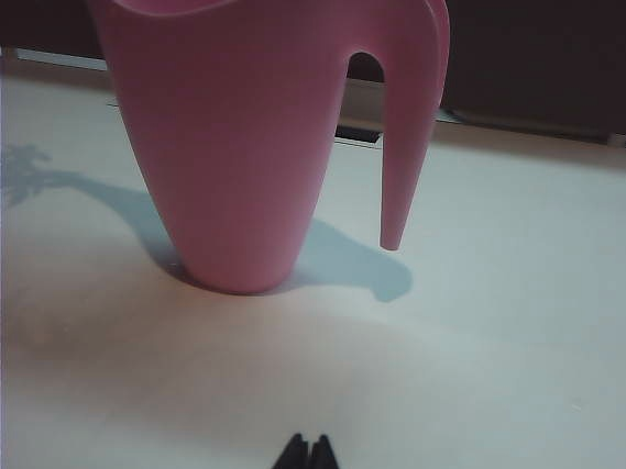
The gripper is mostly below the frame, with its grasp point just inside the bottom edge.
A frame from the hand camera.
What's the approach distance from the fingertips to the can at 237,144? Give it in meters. 0.198 m.
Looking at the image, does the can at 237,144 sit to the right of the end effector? No.
